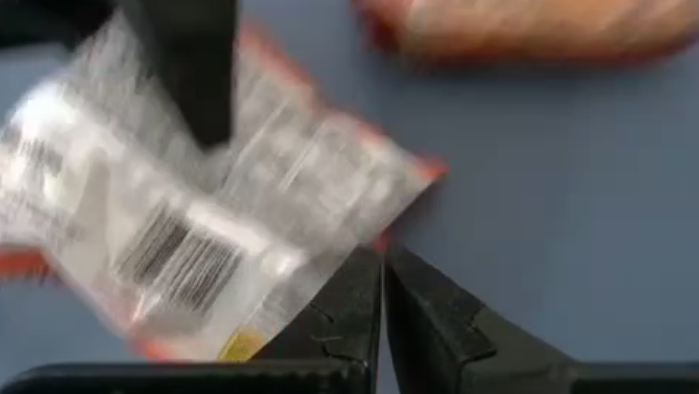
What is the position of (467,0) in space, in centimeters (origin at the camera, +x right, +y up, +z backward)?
(4.5, 7.5, -18.0)

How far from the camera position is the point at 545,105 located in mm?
196

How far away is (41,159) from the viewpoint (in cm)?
12.5

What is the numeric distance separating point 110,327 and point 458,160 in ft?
0.55

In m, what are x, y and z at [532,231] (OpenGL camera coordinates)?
(0.070, -0.013, -0.185)

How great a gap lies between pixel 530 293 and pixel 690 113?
9.3cm

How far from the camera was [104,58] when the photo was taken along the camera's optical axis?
0.13m

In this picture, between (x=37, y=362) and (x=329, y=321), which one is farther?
(x=37, y=362)

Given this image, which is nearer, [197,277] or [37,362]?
[197,277]

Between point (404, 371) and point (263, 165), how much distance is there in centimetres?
7.5

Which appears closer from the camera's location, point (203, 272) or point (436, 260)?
point (203, 272)

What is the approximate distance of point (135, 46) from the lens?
0.435 ft

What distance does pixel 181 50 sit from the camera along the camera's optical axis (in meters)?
0.13

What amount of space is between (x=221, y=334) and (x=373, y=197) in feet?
0.19

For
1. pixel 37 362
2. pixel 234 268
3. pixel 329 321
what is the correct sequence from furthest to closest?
pixel 37 362 > pixel 234 268 > pixel 329 321

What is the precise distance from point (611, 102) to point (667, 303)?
0.08 meters

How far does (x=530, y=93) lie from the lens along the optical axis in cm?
19.8

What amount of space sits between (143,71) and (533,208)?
0.483ft

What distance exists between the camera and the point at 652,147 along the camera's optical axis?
0.18m

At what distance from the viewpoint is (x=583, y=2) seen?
0.17 metres

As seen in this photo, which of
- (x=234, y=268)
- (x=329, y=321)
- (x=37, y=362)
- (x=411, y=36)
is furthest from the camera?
(x=37, y=362)

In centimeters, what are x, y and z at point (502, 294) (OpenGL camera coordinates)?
(5.8, -3.7, -18.2)

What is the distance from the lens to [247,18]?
9.24 inches
